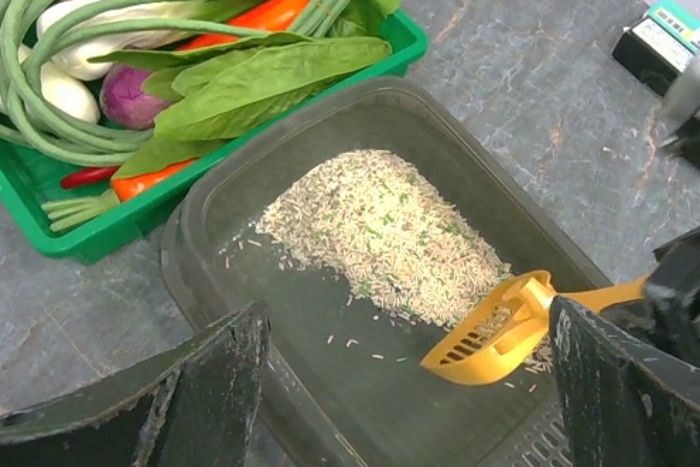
With respect to the fingertips, the yellow slotted scoop at (499, 327) shows up on the right side of the frame.
Best lateral move for the gripper to clear the shallow dark grey tray at (193, 273): right.
